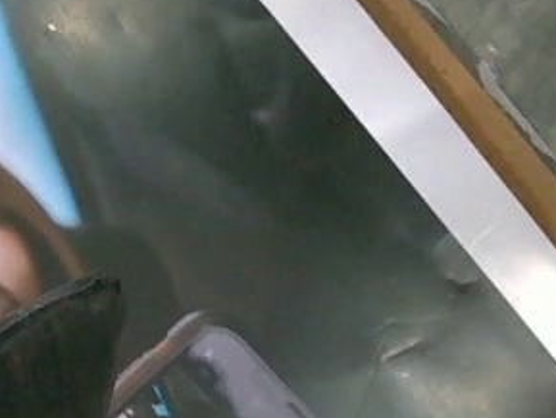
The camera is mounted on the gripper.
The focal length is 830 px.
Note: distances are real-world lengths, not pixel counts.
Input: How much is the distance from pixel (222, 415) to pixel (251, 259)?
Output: Looks like 0.044 meters.
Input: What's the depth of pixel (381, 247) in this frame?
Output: 0.184 meters from the camera.
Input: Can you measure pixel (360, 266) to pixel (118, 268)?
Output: Around 0.059 meters, point to point.
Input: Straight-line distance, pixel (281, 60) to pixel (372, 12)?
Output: Estimated: 0.022 meters.
